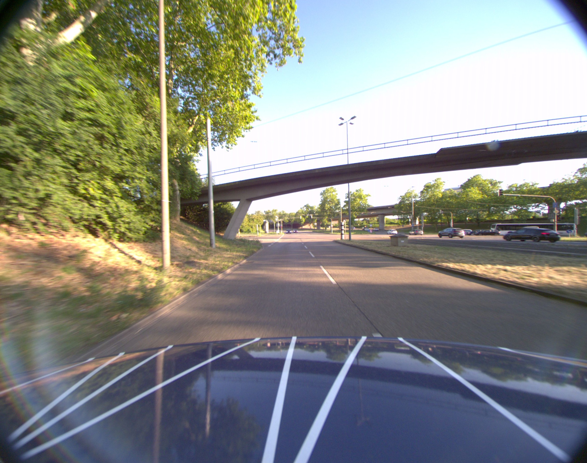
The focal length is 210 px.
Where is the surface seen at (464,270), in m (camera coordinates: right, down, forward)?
(5.98, 1.30, 7.26)

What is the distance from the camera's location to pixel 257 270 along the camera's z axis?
8955mm

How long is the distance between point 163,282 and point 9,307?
2.55 m

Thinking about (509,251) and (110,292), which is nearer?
(110,292)

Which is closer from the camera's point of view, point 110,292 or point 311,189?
point 110,292

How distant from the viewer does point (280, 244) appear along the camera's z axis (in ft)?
82.2

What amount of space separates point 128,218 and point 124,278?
3064 mm

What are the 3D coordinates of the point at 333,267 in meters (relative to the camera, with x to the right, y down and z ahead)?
(1.79, 1.55, 9.36)

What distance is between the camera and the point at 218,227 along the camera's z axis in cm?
2428

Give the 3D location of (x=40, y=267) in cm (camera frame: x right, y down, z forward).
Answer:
(-615, 81, 499)

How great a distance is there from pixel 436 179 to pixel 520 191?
22159 mm

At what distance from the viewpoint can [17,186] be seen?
507 cm

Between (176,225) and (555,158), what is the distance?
26376 mm

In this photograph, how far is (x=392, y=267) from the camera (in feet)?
30.0

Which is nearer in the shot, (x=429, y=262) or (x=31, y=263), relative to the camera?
(x=31, y=263)

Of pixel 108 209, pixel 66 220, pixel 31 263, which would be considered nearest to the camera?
pixel 31 263

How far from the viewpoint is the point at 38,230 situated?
20.7 ft

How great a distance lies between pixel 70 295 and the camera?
174 inches

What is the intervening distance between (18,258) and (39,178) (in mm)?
2022

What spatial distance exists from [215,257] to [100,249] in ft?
17.0

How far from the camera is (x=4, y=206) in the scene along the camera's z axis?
18.7 feet

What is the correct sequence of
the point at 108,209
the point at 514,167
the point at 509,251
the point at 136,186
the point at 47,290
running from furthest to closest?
the point at 514,167 > the point at 509,251 > the point at 136,186 > the point at 108,209 > the point at 47,290

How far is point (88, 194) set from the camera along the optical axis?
7726 mm
